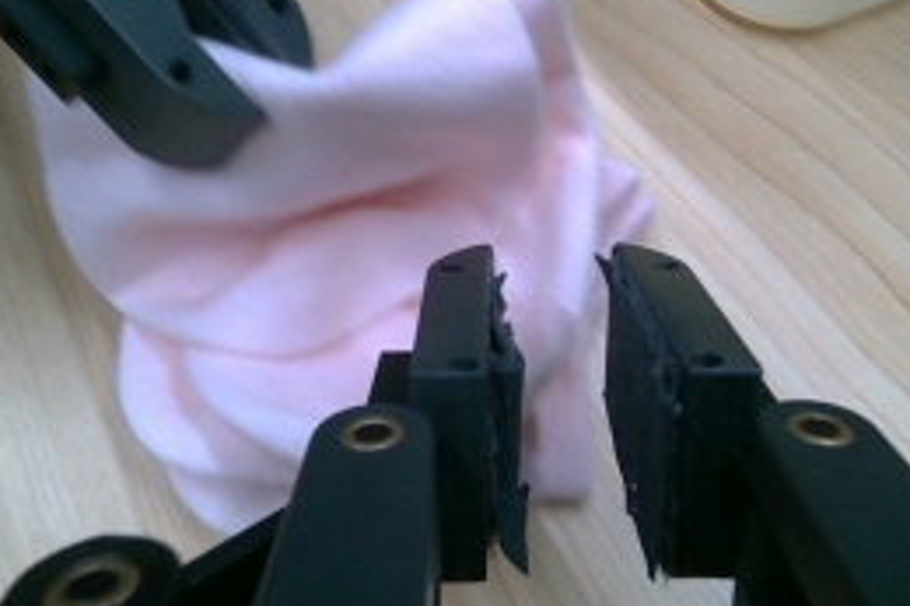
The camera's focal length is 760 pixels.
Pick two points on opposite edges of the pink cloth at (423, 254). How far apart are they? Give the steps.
Real span ≈ 10.1 cm
Edges: (125, 343), (638, 191)
Span in pixels = √((638 - 125)² + (343 - 191)²) = 535 px
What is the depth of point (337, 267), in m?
0.102
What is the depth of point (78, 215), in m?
0.103
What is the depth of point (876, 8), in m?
0.204
